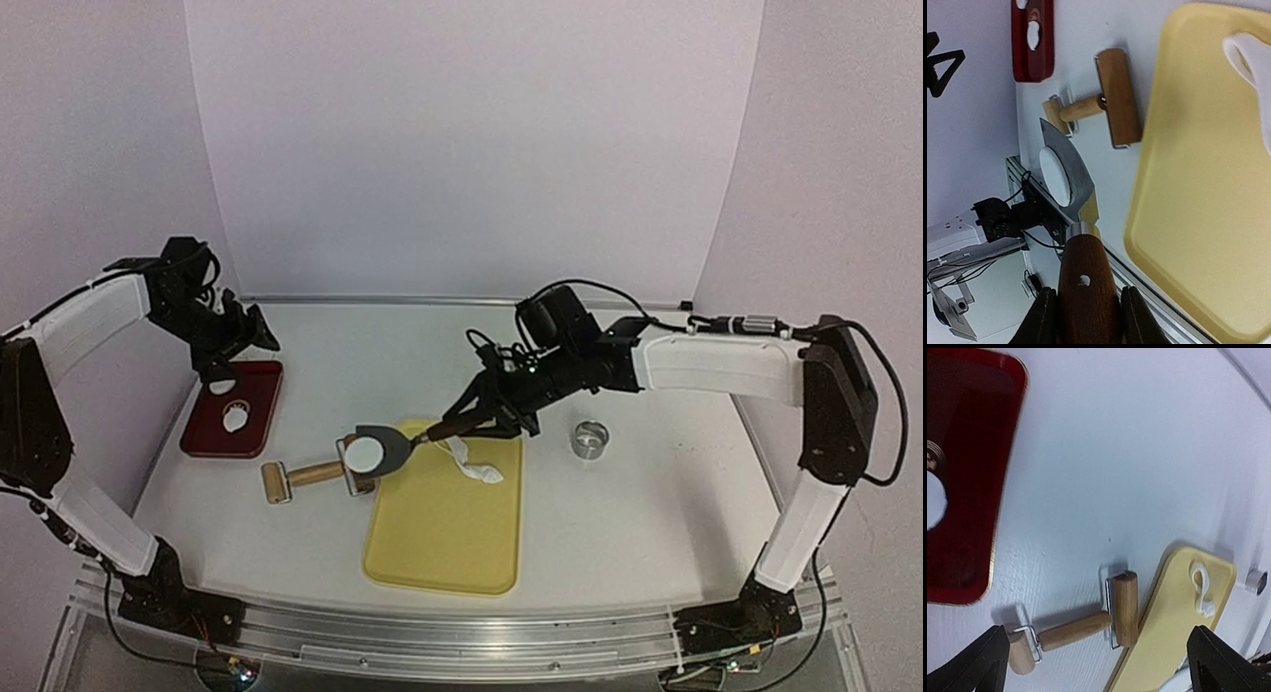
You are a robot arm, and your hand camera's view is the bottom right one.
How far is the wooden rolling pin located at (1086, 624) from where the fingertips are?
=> Around 0.186 meters, I'd say.
